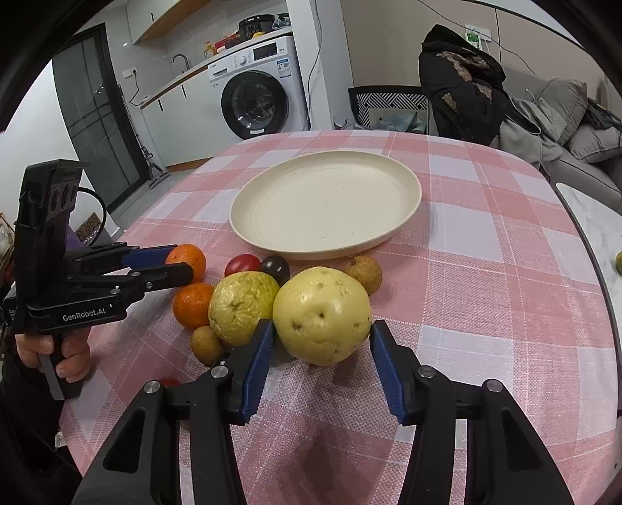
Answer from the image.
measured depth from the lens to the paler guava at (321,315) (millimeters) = 105
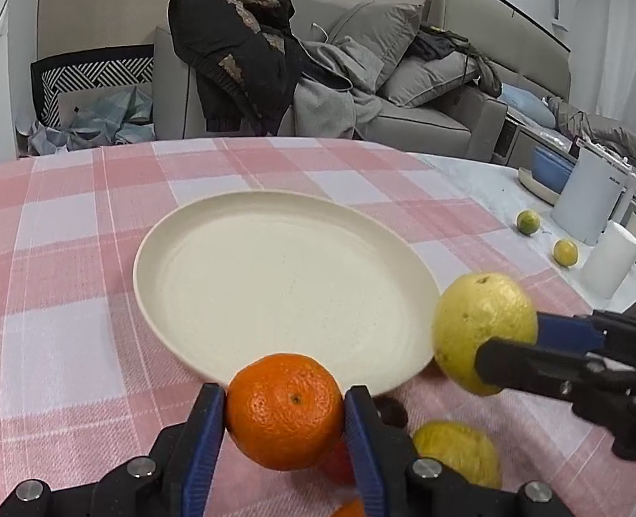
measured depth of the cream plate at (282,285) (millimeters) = 255
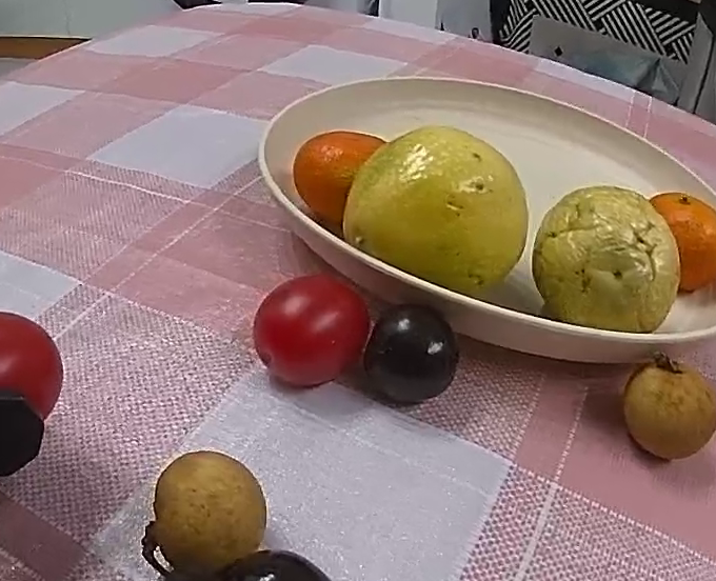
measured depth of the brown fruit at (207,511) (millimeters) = 116
